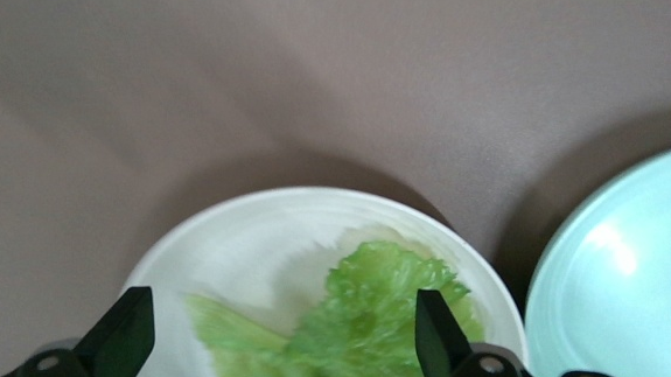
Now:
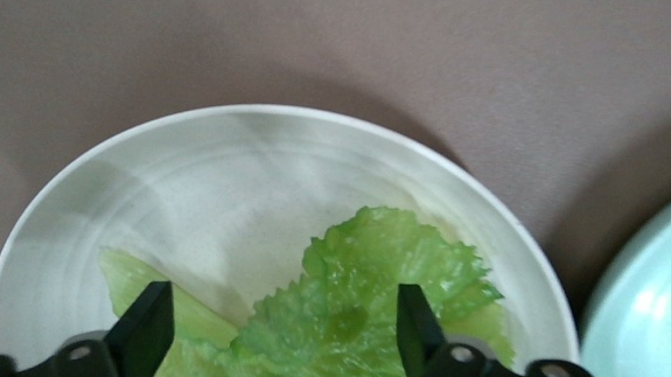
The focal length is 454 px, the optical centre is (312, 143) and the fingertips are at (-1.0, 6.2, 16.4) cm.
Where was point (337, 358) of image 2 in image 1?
[359, 350]
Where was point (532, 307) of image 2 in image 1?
[490, 295]
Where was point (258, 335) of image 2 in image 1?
[301, 340]
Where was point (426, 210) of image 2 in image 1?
[406, 237]
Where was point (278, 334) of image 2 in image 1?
[314, 338]
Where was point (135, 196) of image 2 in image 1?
[203, 256]
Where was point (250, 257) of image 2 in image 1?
[288, 287]
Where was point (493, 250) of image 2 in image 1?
[457, 259]
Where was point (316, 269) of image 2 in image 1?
[335, 290]
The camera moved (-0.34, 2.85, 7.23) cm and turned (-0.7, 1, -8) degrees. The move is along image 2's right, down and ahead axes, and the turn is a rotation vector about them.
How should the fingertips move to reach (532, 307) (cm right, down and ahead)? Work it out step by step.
In image 1: (490, 295)
Lens distortion: small
Corrected for the turn = (490, 295) rotated by (0.7, -1, 8) degrees = (458, 310)
Parallax in x = 458 - 532 = -74 px
Pixels from centre = 458 - 312 = 146 px
Depth = (focal length * move right - pixels from centre * move ahead) / parallax = (454 * (-0.34) - 146 * 7.23) / (-74) = (-154.36 - 1055.58) / (-74) = -1209.94 / (-74) = 16.4 cm
Right of the camera = (x - centre x) * depth / focal length = (532 - 312) * 16.4 / 454 = 7.9 cm
Down from the camera = (y - centre y) * depth / focal length = (307 - 143) * 16.4 / 454 = 5.9 cm
From the fingertips = (right, down, depth) - fingertips = (7.9, 5.9, 16.4) - (-1.0, 6.2, 16.4) = (8.9, -0.3, 0.0) cm
Between the fingers? no
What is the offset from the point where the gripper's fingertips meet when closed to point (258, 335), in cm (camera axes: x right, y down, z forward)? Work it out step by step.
In image 1: (301, 340)
Lens distortion: small
Corrected for the turn = (301, 340) rotated by (0.7, -1, 8) degrees = (266, 330)
Parallax in x = 266 - 258 = 8 px, too small to triangulate
Estimated depth ≈ 17.7 cm
Right of the camera = (x - centre x) * depth / focal length = (258 - 312) * 17.7 / 454 = -2.1 cm
Down from the camera = (y - centre y) * depth / focal length = (335 - 143) * 17.7 / 454 = 7.5 cm
From the fingertips = (right, down, depth) - fingertips = (-2.1, 7.5, 17.7) - (-1.0, 6.2, 16.4) = (-1.1, 1.3, 1.3) cm
Between the fingers? maybe
